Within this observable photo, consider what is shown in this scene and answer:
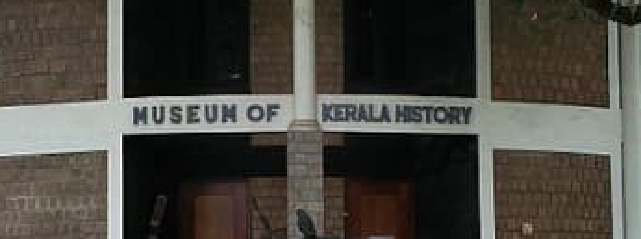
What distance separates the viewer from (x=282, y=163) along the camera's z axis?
20.0 m

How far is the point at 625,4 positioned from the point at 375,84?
5.99 meters

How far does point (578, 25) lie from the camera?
19.4 m

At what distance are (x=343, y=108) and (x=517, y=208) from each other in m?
2.54

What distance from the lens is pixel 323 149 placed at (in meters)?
18.4

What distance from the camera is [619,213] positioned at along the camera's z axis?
19135 mm

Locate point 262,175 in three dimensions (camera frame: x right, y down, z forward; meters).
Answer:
(-0.77, 0.74, 20.08)

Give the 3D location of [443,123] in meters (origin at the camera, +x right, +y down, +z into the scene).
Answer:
(1.49, 0.04, 18.37)

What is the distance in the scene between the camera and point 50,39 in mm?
18708

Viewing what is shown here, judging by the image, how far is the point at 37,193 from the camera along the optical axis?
60.8 feet

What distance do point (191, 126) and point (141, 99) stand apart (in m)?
0.76

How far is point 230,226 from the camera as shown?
2023 centimetres

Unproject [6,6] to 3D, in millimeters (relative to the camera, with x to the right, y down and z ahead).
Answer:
(-3923, -1412, 18943)

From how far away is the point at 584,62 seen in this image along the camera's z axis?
1943 cm

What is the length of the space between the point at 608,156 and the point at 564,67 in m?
1.27

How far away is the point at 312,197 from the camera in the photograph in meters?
17.2

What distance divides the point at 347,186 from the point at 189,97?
114 inches

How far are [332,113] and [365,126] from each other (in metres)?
0.43
